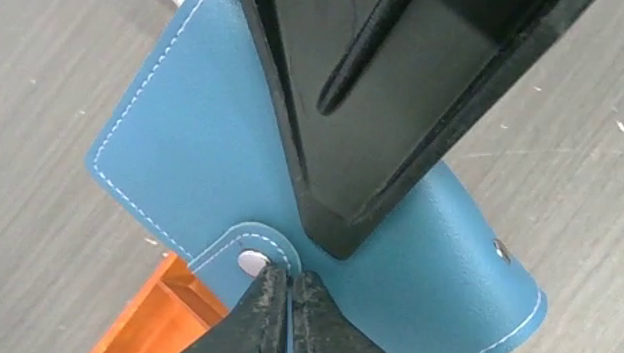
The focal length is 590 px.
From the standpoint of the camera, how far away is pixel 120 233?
468mm

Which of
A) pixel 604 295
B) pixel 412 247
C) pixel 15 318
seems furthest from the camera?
pixel 15 318

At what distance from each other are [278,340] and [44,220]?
454mm

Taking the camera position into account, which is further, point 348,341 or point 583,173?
point 583,173

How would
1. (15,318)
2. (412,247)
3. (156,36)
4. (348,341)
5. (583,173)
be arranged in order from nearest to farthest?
1. (348,341)
2. (412,247)
3. (583,173)
4. (15,318)
5. (156,36)

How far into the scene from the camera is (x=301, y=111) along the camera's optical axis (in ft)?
0.387

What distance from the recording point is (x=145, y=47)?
1.701ft

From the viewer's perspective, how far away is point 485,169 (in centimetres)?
40.0

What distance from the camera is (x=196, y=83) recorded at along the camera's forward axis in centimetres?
13.1

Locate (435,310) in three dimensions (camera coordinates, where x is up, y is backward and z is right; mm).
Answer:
(-29, -129, 27)

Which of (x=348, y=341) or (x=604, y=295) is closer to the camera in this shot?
(x=348, y=341)

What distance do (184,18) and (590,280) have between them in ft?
1.058

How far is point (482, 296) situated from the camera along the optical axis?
0.407ft

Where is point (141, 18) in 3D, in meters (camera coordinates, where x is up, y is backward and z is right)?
(0.141, -0.530, -0.153)

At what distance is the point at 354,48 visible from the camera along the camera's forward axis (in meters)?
0.105

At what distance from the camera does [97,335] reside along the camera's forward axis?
445mm

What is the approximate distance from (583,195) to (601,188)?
0.011 m

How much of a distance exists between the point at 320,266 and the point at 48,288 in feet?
1.330

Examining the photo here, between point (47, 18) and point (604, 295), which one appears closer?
point (604, 295)

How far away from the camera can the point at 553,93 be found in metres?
0.403

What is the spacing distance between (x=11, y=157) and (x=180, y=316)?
0.235 metres

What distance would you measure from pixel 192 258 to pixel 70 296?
0.357m

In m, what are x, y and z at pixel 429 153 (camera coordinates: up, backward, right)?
(0.004, -0.108, 0.021)
